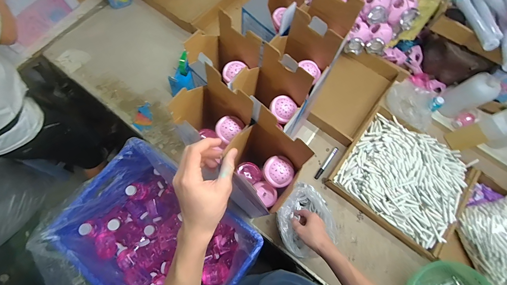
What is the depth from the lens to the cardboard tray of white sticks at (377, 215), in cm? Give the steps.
Opposite edges: (343, 154), (455, 229)
True size across the line of sight ~ 44.2 cm
Size in pixels = sqrt((455 - 343)**2 + (229 - 154)**2) = 135 px
Focal length ~ 240 px
Depth = focal length * true size / size in pixels = 240 * 44.2 / 135 = 78.6 cm
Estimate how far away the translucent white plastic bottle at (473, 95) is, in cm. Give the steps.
Opposite edges: (437, 110), (500, 82)
True size across the line of sight ~ 24.5 cm
Size in pixels = sqrt((500 - 437)**2 + (110 - 82)**2) = 69 px
Depth = focal length * true size / size in pixels = 240 * 24.5 / 69 = 85.2 cm
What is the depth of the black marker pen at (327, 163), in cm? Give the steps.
Opposite edges: (337, 147), (315, 179)
True size across the line of sight ~ 13.4 cm
Size in pixels = sqrt((337 - 315)**2 + (179 - 147)**2) = 39 px
Depth = focal length * true size / size in pixels = 240 * 13.4 / 39 = 82.5 cm
